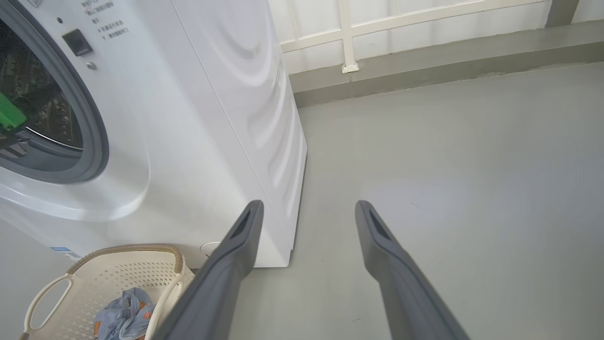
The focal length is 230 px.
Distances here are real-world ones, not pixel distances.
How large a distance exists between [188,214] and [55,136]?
0.988ft

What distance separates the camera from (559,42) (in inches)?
30.06

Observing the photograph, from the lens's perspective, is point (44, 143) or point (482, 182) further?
point (482, 182)

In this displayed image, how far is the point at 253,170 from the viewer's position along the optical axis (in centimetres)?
34.4

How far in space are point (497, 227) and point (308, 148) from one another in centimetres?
50.8

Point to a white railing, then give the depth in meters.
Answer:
[348, 47], 0.897 meters

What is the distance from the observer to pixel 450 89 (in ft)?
2.709

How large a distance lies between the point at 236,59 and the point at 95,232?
0.412m

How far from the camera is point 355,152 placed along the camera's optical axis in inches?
27.01

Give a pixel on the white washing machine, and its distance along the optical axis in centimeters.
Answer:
[197,118], 23.9 centimeters

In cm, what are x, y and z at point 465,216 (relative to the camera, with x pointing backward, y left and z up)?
(-45.1, -31.8, -9.3)

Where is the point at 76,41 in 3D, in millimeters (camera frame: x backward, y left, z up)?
(-209, 212, 119)

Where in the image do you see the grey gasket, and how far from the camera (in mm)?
(97, 147), 298 mm

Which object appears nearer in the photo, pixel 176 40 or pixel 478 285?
pixel 176 40

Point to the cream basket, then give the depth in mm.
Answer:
(47, 293), 388 mm

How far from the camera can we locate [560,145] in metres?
0.517

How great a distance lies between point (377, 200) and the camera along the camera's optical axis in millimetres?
533

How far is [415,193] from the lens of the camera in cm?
52.3

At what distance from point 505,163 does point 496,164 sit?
1.8 cm

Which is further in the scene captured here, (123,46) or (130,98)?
(130,98)

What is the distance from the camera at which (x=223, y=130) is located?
27.7 cm
